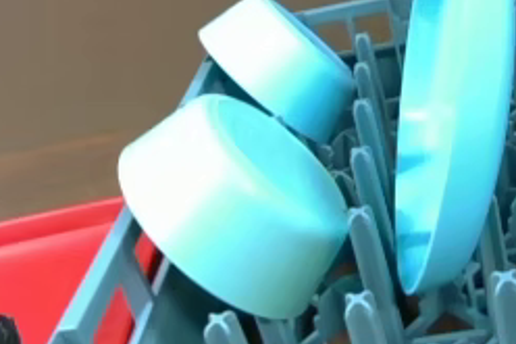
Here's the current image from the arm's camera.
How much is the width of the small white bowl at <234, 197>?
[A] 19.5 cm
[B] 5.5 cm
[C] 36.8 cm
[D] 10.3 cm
[D]
